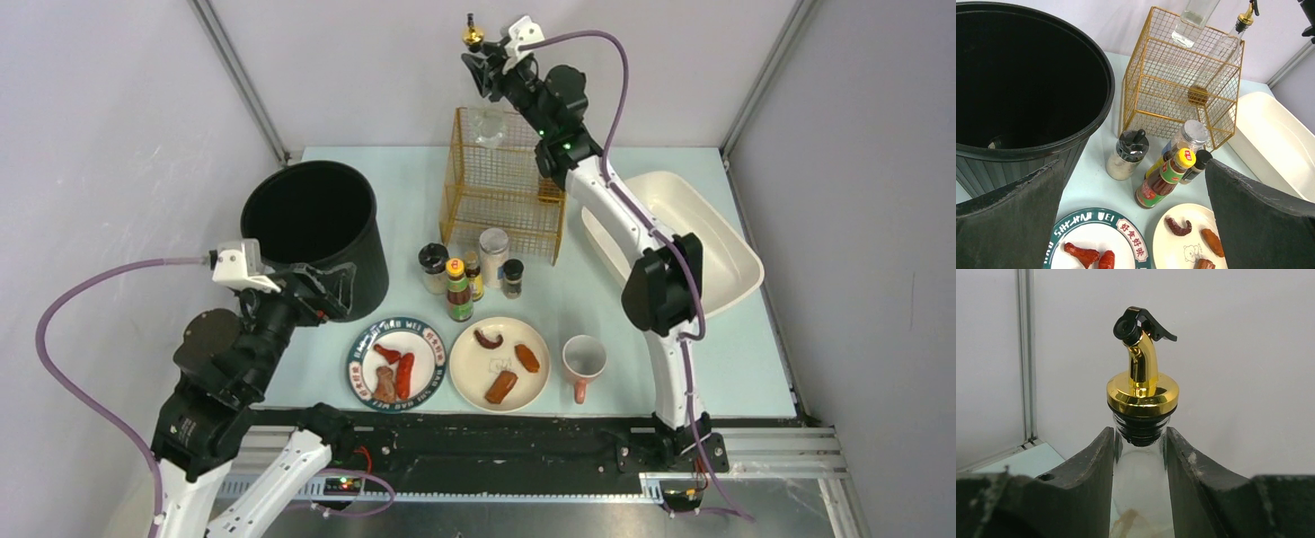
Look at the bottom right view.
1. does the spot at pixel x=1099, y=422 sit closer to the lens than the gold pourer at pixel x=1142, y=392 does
No.
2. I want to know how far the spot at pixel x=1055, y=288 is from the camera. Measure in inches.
20.4 inches.
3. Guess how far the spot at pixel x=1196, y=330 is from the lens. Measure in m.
0.339 meters.
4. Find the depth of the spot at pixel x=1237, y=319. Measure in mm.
299 millimeters.
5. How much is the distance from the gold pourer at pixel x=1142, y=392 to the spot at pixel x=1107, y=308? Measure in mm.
377 millimeters.
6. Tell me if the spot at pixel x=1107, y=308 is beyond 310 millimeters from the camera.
Yes.
